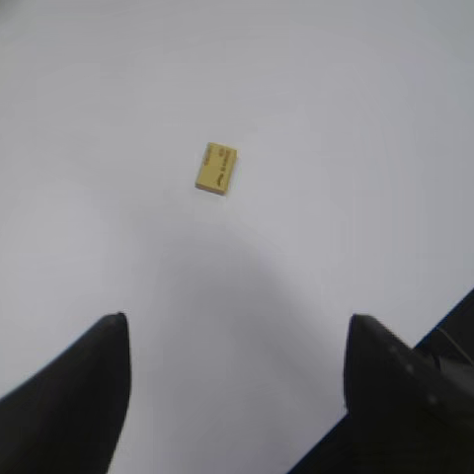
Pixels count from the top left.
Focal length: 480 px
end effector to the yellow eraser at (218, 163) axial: 21.9 centimeters
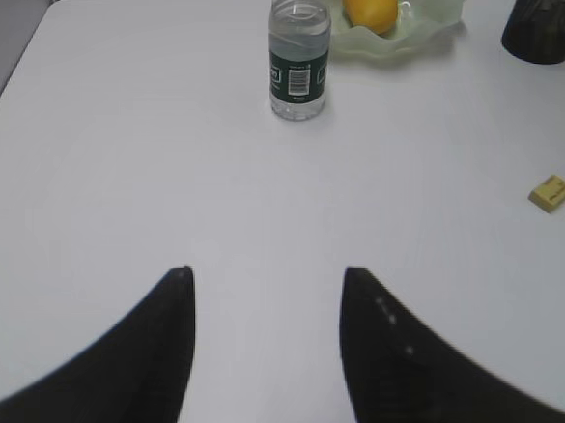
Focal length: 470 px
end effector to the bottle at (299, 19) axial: 35.0 centimeters
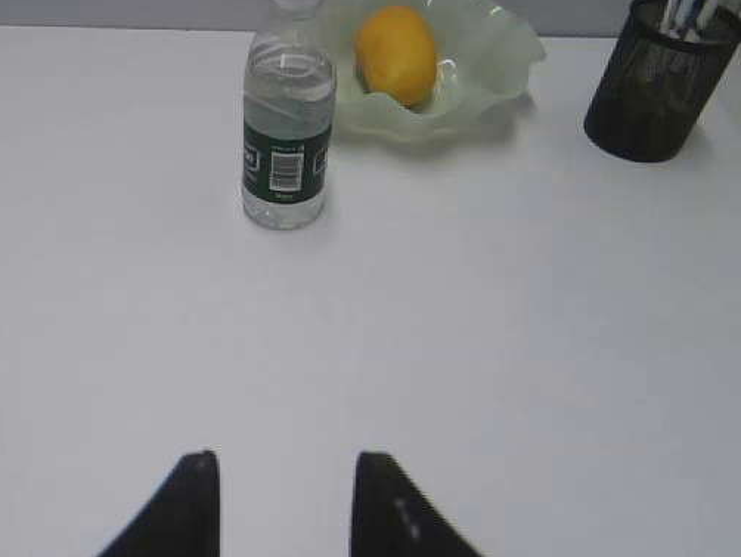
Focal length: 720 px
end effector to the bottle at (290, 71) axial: 35.2 centimeters
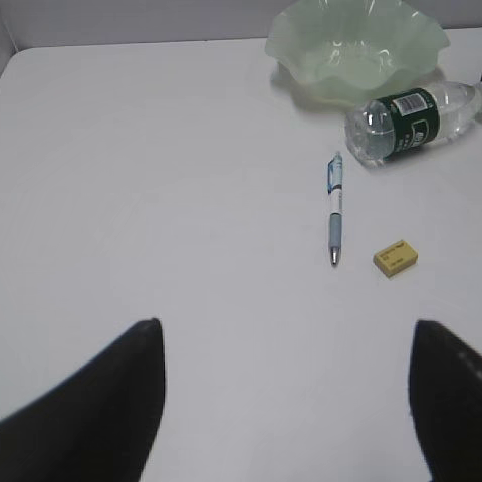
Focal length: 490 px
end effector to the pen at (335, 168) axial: 38.7 centimeters
